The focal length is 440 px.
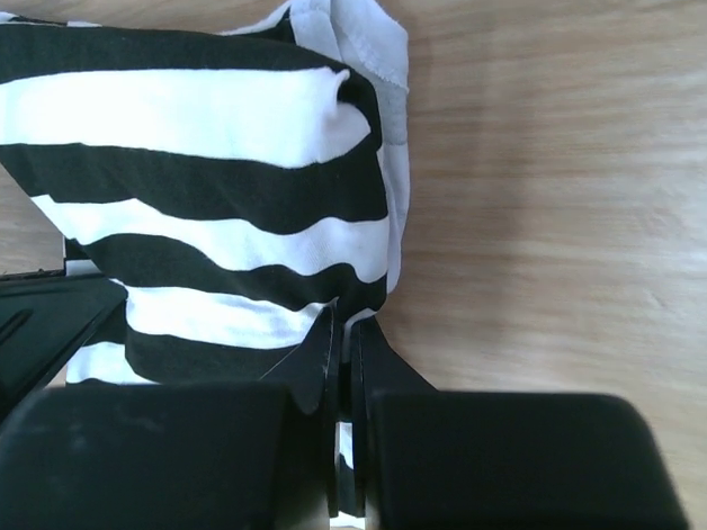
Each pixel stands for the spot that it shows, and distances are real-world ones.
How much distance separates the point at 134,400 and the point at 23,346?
17.4 centimetres

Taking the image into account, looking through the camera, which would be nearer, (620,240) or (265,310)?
(620,240)

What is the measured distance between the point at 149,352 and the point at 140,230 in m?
0.050

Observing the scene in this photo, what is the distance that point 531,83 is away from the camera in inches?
4.16

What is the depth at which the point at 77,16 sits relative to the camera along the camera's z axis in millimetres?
152

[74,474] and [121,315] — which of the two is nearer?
[74,474]

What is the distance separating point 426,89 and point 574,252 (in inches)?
2.33

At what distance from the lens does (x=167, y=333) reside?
0.528 feet

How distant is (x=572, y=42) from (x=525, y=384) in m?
0.099

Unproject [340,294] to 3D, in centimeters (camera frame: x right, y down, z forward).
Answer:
(-0.4, 0.9, 13.0)

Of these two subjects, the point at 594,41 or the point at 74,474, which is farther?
the point at 594,41

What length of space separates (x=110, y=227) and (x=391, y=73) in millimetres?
106

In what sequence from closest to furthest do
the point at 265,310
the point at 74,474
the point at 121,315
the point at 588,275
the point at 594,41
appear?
the point at 74,474 → the point at 594,41 → the point at 588,275 → the point at 265,310 → the point at 121,315

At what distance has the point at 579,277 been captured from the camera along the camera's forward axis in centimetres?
12.0

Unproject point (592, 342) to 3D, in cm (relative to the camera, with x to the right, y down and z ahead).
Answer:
(6.9, 2.2, 12.6)

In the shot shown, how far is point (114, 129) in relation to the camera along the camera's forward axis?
119 millimetres

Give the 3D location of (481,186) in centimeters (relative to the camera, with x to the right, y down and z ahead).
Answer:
(3.5, -2.2, 12.1)

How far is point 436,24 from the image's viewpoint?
0.109 m

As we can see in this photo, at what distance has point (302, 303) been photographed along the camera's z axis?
0.448 ft

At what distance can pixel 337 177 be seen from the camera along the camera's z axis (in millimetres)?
107

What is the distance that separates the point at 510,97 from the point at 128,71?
9.7 centimetres

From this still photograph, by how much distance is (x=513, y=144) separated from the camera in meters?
0.113

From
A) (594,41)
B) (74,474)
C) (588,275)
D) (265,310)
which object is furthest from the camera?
(265,310)
